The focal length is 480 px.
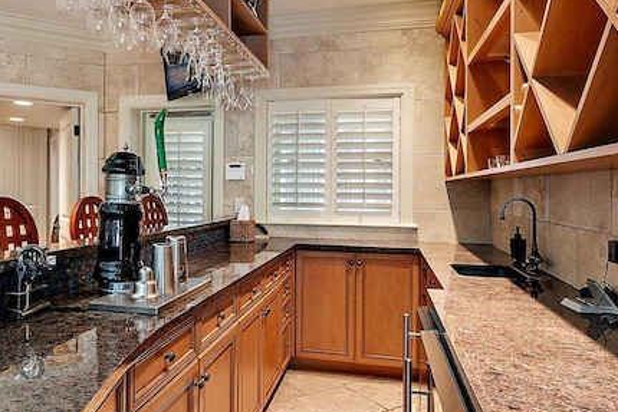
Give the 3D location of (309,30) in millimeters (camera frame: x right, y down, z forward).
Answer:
(10, -1411, 3961)

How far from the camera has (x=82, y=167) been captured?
4.39 meters

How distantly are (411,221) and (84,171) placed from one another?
9.63ft

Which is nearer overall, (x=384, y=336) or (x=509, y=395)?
(x=509, y=395)

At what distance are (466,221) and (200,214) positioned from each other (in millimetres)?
2319

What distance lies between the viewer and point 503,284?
197 cm

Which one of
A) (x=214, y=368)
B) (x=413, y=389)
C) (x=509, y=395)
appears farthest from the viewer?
(x=214, y=368)

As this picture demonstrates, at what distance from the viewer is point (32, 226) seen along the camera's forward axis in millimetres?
2449

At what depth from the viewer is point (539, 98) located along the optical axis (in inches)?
55.8

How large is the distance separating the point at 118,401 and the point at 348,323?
240 cm

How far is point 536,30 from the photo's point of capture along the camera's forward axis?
5.52ft

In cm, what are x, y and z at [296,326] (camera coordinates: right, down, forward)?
(-9, 88, 345)

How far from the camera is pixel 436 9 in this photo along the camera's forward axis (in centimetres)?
368

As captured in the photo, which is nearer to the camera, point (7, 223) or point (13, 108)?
point (7, 223)

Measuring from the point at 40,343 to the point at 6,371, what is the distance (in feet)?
0.63

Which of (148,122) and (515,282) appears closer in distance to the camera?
(515,282)

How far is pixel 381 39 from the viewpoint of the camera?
3829 mm

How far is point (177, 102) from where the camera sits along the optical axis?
4285 mm

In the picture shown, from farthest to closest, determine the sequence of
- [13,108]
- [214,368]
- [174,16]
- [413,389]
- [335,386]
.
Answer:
[13,108] > [335,386] > [174,16] > [214,368] > [413,389]

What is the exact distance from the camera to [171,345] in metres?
1.44

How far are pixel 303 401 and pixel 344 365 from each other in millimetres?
549

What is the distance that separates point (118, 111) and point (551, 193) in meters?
3.65

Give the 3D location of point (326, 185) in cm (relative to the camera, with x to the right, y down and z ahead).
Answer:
(15, -16, 392)
